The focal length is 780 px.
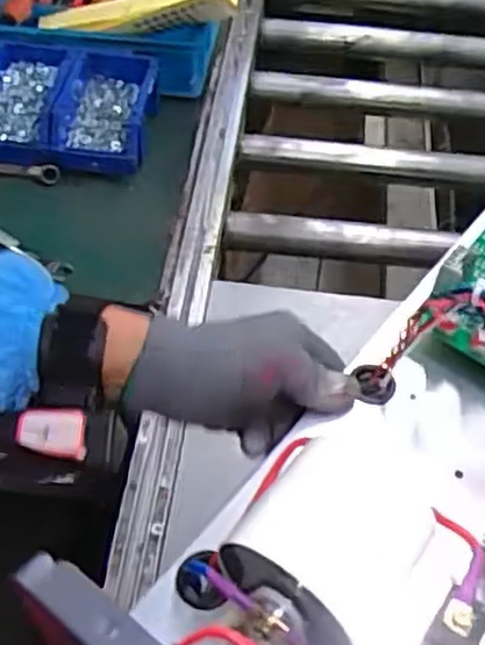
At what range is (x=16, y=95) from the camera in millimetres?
925

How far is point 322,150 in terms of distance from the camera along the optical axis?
3.345ft

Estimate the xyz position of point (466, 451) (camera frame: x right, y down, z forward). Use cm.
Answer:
(13.7, 7.8, 47.8)

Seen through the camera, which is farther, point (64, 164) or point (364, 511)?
point (64, 164)

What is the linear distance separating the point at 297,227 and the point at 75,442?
21.52 inches

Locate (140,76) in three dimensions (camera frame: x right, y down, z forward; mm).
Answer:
(-125, -302, 950)

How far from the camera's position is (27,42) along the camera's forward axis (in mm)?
955

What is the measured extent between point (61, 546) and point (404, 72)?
98.5 cm

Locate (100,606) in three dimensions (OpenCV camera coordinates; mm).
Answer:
(-46, 91, 259)

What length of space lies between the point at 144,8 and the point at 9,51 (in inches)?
6.87

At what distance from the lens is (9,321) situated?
1.424 ft

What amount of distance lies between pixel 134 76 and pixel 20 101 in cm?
13.9

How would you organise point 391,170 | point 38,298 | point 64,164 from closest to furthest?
point 38,298, point 64,164, point 391,170

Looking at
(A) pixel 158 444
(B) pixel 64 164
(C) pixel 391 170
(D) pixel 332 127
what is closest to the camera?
(A) pixel 158 444

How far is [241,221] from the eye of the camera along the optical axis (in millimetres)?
938

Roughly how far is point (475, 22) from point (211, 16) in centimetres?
50.5

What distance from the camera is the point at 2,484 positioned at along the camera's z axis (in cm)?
116.1

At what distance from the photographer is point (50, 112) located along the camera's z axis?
0.918 metres

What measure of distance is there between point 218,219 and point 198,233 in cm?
3.5

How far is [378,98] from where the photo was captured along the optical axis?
1101 millimetres

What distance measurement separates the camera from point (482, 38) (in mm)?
1168

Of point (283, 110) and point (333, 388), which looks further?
point (283, 110)

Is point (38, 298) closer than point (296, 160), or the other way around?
point (38, 298)
